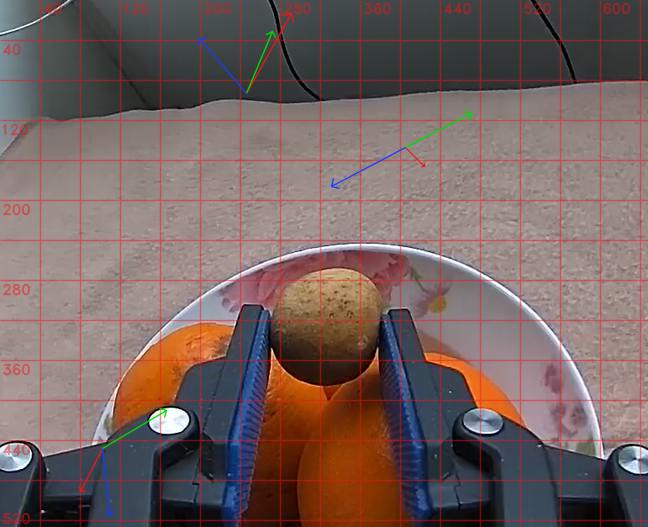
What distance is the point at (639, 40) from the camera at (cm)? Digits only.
31.1

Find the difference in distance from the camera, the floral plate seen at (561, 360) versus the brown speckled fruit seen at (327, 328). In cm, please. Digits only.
2.8

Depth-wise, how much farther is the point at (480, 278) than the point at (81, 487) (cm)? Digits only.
9.7

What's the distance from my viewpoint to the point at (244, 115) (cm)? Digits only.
33.1

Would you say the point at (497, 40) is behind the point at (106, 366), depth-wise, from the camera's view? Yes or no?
Yes

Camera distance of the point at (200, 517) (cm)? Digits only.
6.9

